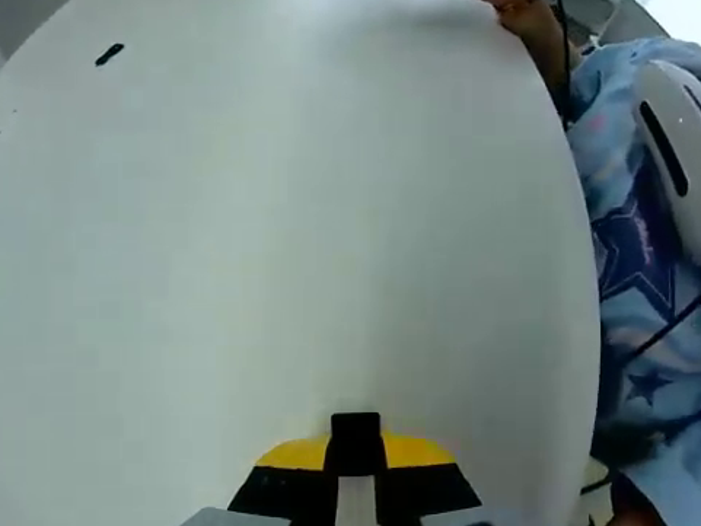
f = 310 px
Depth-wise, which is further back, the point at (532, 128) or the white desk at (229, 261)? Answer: the point at (532, 128)
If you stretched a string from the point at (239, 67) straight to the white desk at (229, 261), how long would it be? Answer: 14.9 cm
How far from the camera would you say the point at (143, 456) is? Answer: 10.3 cm
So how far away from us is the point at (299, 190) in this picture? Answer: 15.1 cm
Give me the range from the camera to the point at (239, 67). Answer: 18.0 cm
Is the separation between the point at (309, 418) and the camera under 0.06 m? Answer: no
